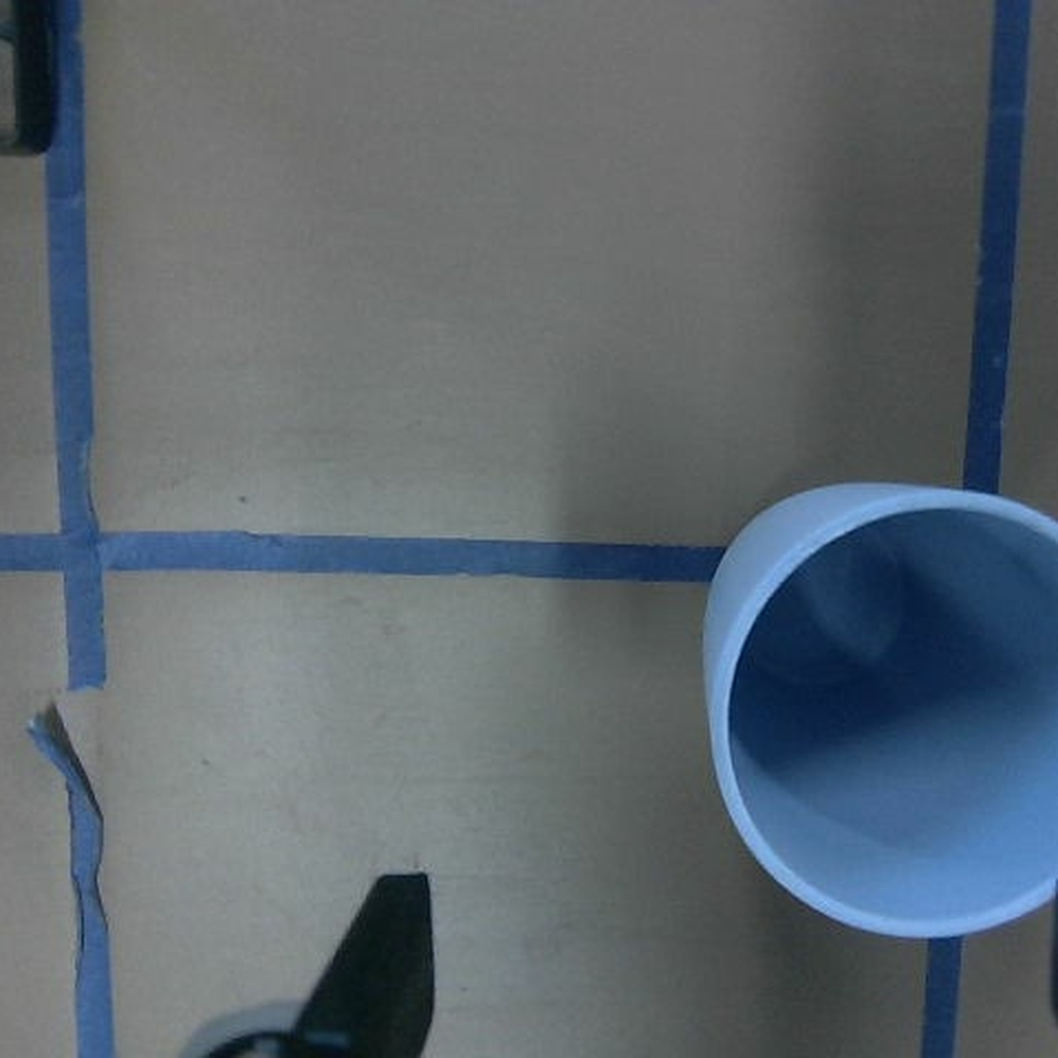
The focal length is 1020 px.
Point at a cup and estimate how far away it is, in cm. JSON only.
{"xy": [931, 671], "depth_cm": 26.3}
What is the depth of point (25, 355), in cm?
26.4
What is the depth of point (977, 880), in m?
0.194
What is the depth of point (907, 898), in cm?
19.1
